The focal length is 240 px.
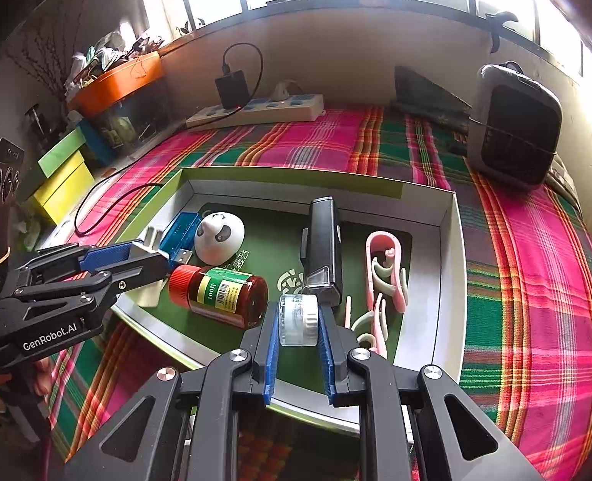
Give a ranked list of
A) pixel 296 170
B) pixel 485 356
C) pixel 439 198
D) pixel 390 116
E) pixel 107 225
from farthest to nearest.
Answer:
pixel 390 116
pixel 107 225
pixel 296 170
pixel 439 198
pixel 485 356

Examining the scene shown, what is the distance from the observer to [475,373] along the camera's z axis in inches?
3.59

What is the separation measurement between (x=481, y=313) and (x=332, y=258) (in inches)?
4.27

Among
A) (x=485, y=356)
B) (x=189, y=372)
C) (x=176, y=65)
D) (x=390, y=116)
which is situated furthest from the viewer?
(x=176, y=65)

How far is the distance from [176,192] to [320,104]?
0.266m

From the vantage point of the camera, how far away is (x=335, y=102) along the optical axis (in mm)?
381

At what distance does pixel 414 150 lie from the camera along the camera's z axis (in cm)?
24.7

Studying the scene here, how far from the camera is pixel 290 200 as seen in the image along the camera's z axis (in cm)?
19.4

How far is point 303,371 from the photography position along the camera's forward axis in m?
0.113

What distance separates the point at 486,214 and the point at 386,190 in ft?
0.376

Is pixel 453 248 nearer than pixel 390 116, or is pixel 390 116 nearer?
pixel 453 248

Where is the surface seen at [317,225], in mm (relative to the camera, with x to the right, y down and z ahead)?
(13, -9, 143)

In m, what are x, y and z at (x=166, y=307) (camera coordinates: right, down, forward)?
(-0.094, 0.048, 0.149)

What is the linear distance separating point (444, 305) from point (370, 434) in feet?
0.328

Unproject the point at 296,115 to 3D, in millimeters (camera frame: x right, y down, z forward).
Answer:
(0, -192, 326)

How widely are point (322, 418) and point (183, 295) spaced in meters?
0.103

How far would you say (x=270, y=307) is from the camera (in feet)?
0.374

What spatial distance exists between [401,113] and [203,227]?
35.6 centimetres

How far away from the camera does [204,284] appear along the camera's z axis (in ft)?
0.397

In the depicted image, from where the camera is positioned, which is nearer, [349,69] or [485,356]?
[485,356]

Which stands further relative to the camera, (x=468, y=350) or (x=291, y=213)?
(x=291, y=213)

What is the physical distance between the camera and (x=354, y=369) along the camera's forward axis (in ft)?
0.237

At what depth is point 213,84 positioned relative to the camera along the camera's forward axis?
42.6cm
